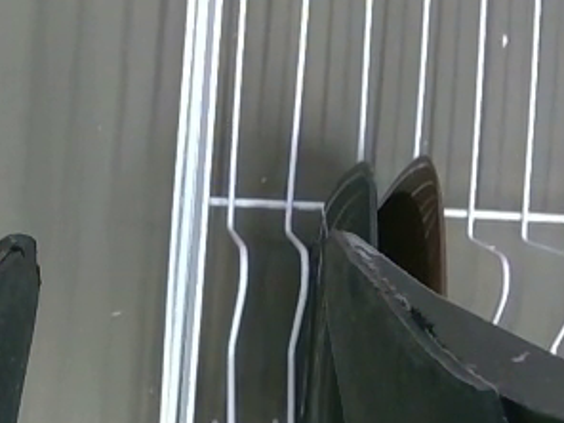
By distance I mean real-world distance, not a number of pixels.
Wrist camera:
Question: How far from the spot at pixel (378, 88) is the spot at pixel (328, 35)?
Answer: 3.6 cm.

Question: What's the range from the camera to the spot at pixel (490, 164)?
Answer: 39.5 cm.

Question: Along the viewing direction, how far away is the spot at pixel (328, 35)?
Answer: 35.7 cm.

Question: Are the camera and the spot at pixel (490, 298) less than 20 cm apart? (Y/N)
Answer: N.

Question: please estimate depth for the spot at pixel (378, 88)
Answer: 36.9 cm.

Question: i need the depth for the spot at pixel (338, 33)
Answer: 35.8 cm.

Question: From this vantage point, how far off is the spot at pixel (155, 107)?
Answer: 33.0 cm.

